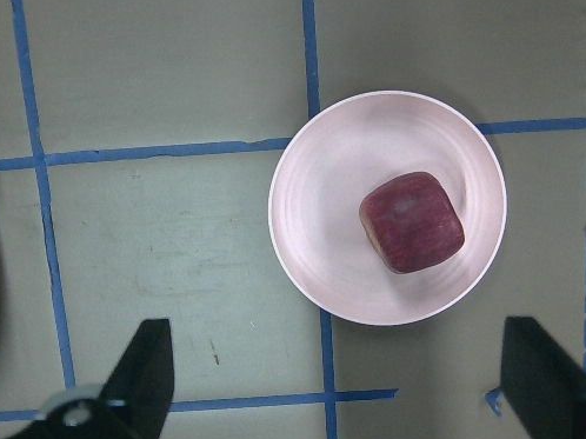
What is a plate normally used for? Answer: Serving or holding food.
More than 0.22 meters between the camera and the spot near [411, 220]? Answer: Yes.
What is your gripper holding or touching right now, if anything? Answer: Nothing that can be seen.
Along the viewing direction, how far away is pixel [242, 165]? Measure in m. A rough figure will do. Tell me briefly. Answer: Estimated at 0.47 meters.
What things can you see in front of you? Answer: I can see a dark red, blocky object on a pale pink plate, a grey surface marked with blue lines, and dark gripper parts at the edges.
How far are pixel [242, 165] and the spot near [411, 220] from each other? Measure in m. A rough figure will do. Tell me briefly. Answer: Looks like 0.15 meters.
